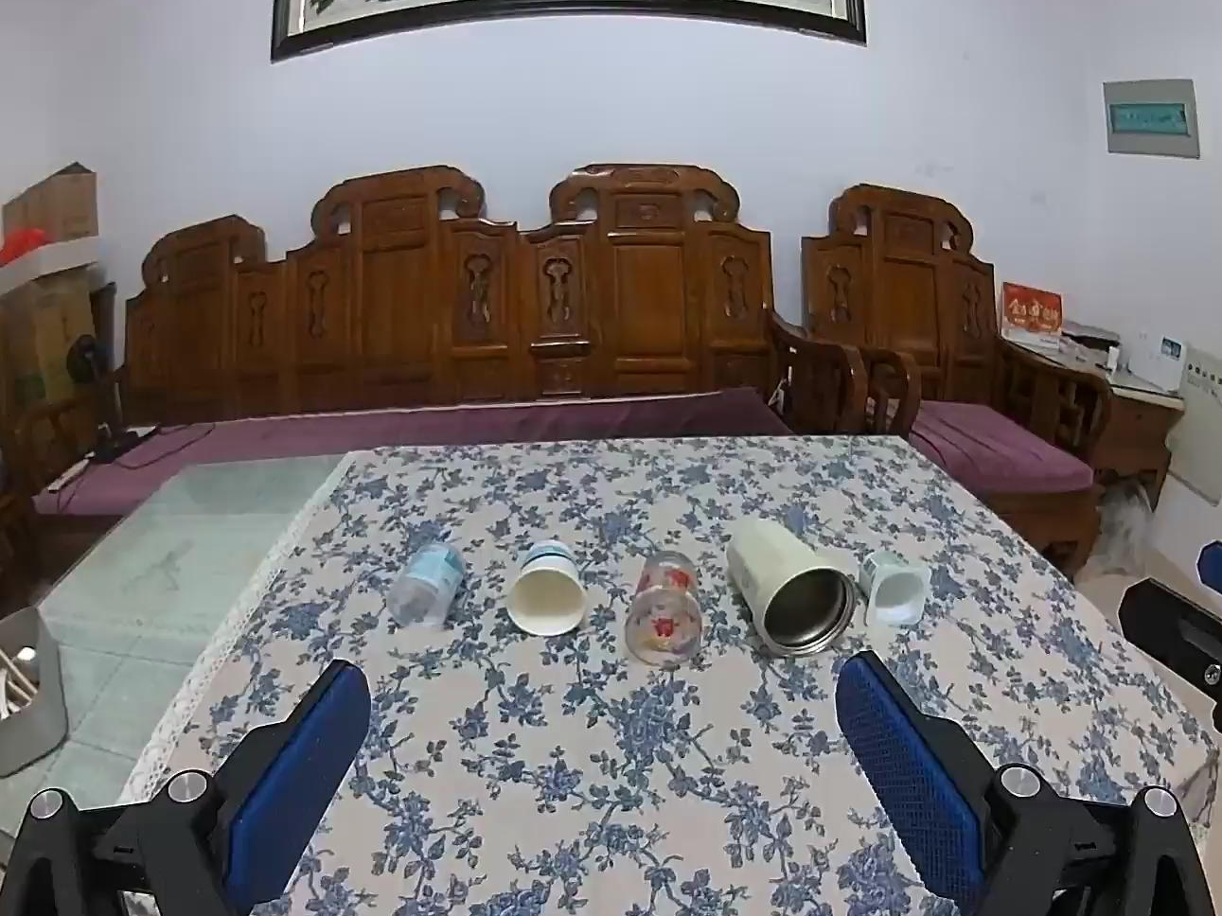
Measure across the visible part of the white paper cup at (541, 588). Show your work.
True size ≈ 6.4 cm
Opposite edges: (511, 588), (583, 588)
Apparent size = 583 - 511 = 72 px
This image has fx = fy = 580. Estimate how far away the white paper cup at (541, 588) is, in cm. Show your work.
Depth = focal length * true size / apparent size = 580 * 6.4 / 72 = 51.6 cm
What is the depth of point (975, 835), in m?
0.06
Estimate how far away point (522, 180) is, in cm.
144.5
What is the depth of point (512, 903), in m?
0.29
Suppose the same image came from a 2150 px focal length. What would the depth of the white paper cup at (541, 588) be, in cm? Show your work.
Depth = focal length * true size / apparent size = 2150 * 6.4 / 72 = 191.1 cm
